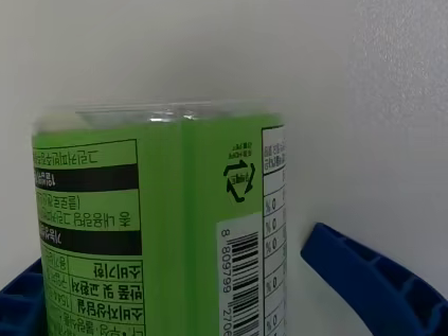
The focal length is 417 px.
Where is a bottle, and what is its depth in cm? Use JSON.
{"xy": [157, 289], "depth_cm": 8.1}
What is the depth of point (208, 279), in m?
0.08
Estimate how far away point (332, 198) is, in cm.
12.9
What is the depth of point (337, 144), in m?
0.13
